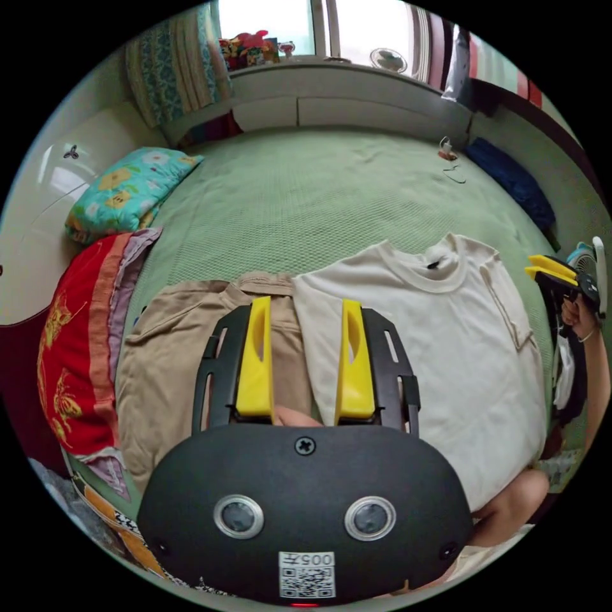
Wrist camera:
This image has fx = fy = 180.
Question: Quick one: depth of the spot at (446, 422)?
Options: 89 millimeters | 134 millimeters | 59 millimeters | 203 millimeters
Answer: 203 millimeters

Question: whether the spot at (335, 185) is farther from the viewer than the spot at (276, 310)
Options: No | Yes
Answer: Yes

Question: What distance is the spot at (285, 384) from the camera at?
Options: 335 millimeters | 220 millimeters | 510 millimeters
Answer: 220 millimeters

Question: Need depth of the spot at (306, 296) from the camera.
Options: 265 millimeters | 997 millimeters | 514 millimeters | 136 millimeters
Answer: 265 millimeters

